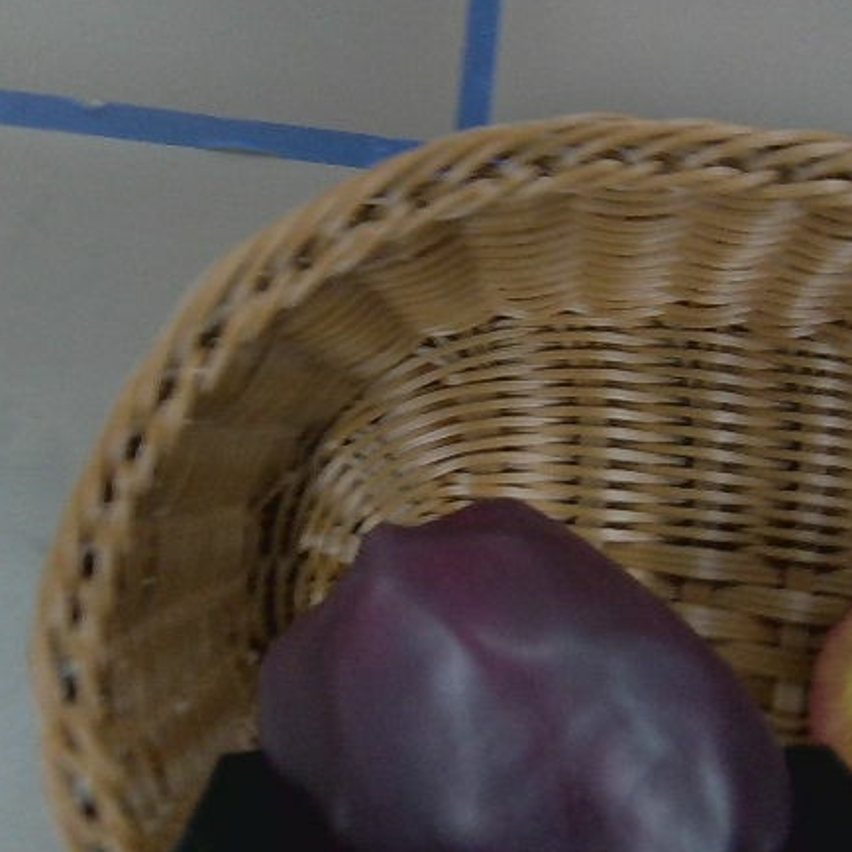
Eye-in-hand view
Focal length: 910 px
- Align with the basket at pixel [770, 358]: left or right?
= right
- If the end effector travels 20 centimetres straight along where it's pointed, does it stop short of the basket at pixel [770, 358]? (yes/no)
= No.
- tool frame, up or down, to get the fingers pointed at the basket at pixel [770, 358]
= Up.
